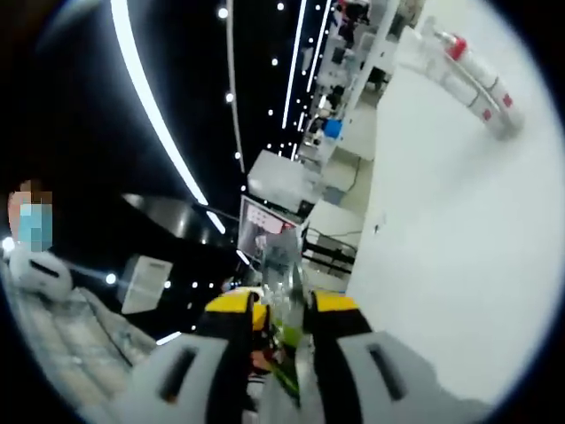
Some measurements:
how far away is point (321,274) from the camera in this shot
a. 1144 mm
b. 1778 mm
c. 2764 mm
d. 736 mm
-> b
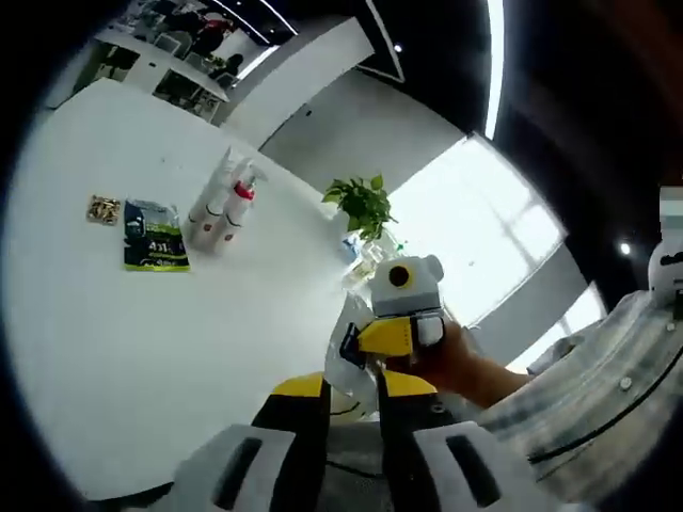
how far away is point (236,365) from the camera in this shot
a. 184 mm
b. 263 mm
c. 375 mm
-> b
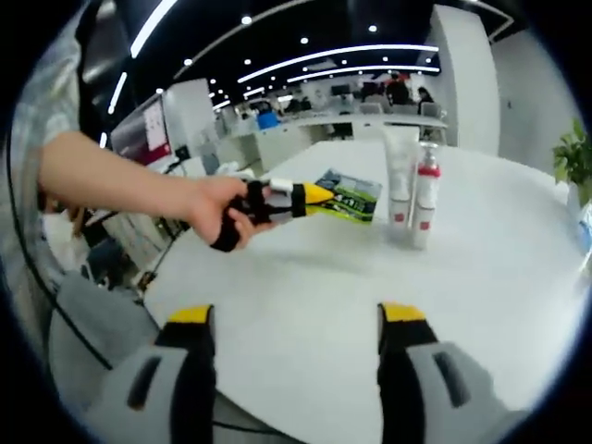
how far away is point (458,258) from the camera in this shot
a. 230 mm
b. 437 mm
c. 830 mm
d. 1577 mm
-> a
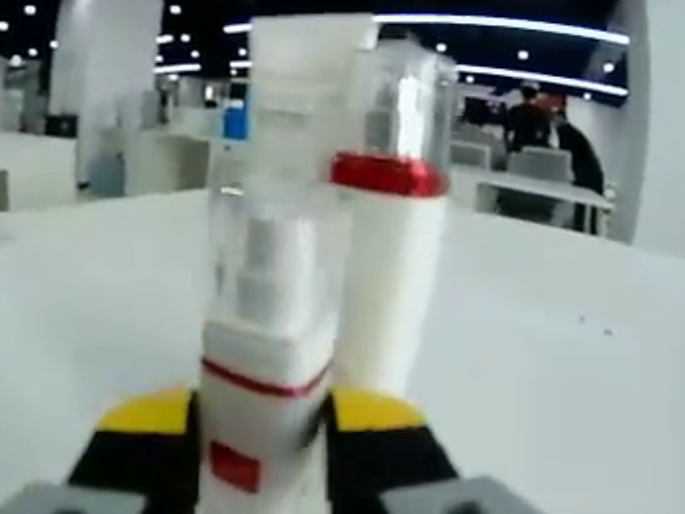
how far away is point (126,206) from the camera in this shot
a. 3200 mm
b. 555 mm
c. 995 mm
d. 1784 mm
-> b
